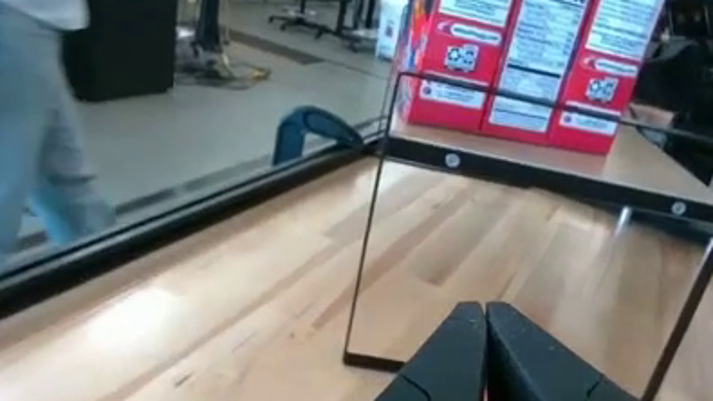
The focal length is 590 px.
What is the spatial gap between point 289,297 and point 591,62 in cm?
24.9

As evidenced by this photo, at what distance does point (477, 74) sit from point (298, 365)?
0.197 m

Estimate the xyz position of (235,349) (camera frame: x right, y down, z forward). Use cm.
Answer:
(-7.0, 8.9, 35.6)

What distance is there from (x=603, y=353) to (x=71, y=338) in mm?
348

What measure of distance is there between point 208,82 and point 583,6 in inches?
156.46

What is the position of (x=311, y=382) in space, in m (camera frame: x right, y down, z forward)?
(-0.025, 0.105, 0.340)

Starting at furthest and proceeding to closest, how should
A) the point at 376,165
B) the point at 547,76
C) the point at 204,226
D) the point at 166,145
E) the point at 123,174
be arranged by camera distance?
1. the point at 166,145
2. the point at 123,174
3. the point at 376,165
4. the point at 204,226
5. the point at 547,76

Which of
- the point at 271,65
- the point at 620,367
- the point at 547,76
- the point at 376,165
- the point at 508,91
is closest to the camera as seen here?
the point at 508,91

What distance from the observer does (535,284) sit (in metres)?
0.491

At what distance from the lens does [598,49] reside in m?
0.316

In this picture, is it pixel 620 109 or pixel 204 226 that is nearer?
pixel 620 109

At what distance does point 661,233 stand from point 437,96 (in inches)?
18.74

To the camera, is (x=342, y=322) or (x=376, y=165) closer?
(x=342, y=322)

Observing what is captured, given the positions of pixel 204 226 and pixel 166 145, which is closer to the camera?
pixel 204 226

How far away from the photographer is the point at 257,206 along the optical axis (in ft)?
1.771

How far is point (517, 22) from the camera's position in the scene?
30.9 centimetres

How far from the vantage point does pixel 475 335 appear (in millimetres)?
86

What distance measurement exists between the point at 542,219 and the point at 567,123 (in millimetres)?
319

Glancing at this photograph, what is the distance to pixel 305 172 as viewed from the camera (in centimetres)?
61.6

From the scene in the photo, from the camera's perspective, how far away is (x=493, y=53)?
1.031 ft

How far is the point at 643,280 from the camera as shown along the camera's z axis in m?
0.536

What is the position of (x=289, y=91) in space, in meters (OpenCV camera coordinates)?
(-0.445, -0.755, 4.210)

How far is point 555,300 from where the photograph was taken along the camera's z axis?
470mm
